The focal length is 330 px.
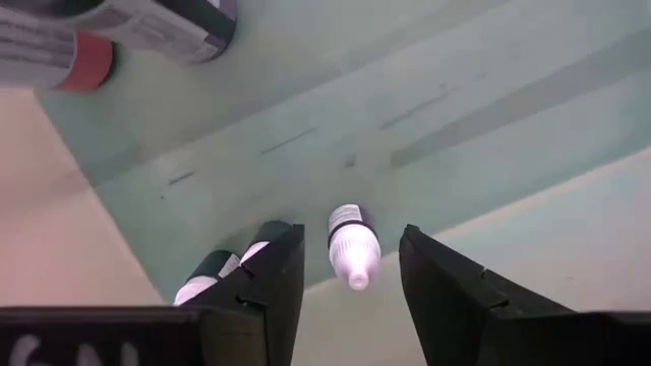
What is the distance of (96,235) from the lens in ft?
0.483

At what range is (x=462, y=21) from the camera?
0.411ft

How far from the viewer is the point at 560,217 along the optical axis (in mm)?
142

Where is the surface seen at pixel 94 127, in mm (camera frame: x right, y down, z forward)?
(-97, -24, 136)

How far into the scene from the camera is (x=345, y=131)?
13.5 cm

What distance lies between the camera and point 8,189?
0.470ft

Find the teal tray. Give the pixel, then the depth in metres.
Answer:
[427, 93], 0.131 metres

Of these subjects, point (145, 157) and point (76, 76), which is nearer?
point (76, 76)

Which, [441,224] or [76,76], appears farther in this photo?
[441,224]

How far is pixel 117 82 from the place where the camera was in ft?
0.431

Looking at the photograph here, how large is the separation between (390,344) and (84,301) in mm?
147

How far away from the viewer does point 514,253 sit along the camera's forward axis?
0.146 m

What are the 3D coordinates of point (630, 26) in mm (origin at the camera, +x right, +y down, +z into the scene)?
(115, -60, 124)

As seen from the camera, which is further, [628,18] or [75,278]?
[75,278]

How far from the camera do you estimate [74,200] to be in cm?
14.4

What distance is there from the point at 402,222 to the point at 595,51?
100mm

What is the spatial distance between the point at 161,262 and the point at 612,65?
0.206 m
